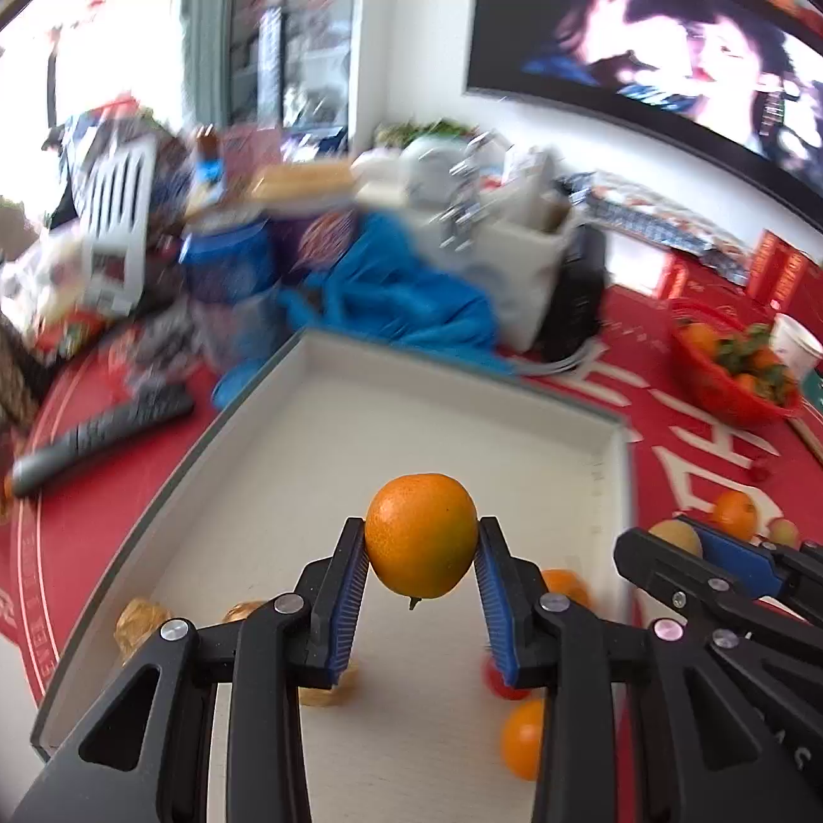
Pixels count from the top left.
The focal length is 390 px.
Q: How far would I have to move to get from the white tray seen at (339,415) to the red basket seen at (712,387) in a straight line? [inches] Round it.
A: 11 in
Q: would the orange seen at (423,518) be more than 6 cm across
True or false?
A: False
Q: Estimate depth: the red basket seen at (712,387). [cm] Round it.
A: 24 cm
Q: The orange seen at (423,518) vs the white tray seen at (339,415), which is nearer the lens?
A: The orange
